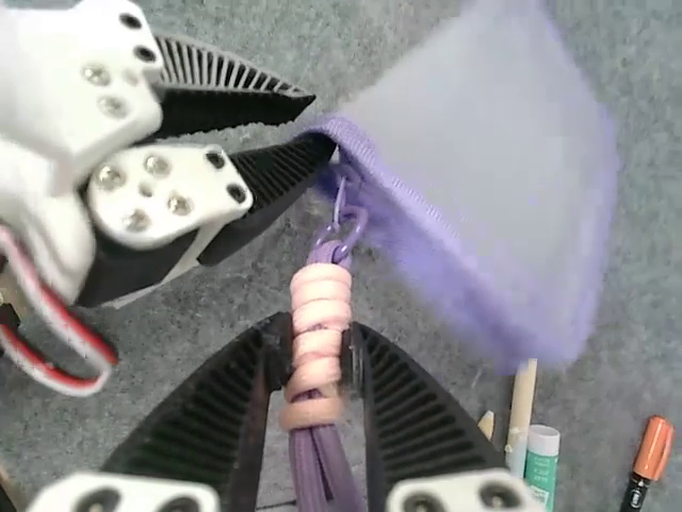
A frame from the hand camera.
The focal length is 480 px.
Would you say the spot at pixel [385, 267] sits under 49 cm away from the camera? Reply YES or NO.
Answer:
YES
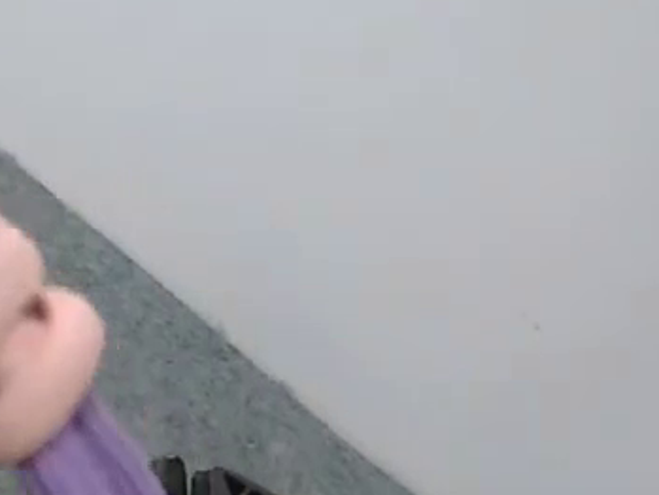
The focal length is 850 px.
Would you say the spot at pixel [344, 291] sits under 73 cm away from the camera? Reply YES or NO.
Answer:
YES
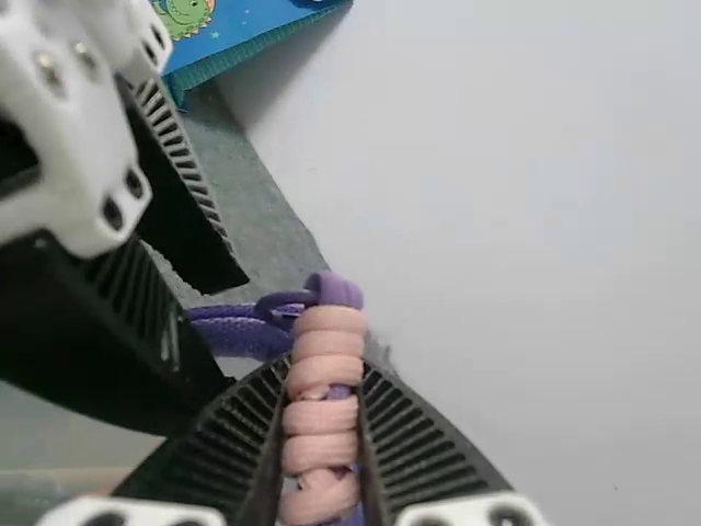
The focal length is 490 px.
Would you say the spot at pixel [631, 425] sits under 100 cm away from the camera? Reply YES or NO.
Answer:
YES
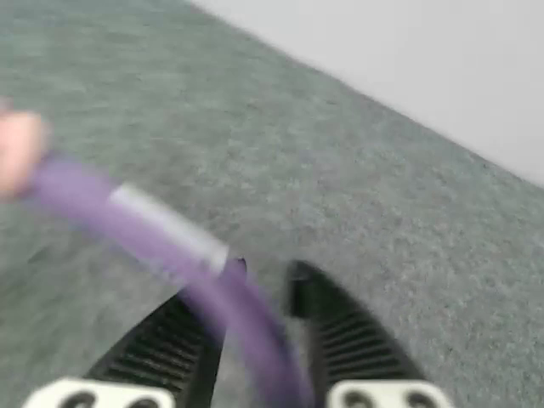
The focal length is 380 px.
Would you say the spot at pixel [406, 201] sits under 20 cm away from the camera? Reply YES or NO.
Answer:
NO
